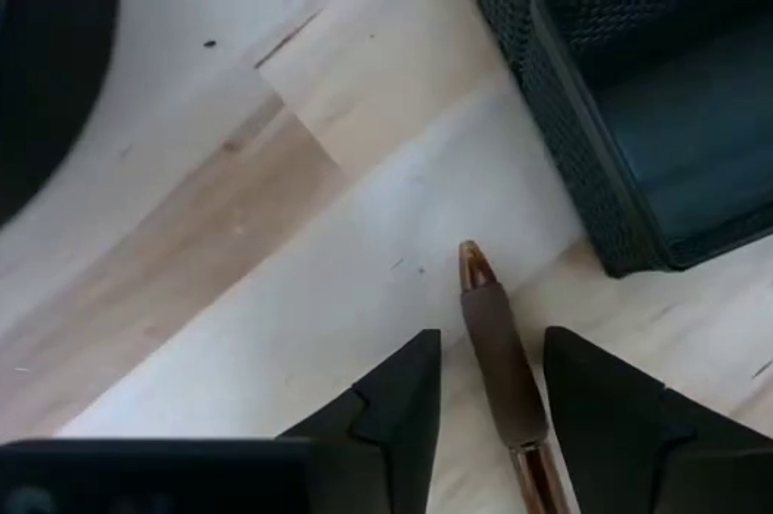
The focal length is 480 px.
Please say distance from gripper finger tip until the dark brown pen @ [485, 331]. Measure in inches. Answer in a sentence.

The straight-line distance between the gripper tips and the dark brown pen @ [485, 331] is 0.4 in.

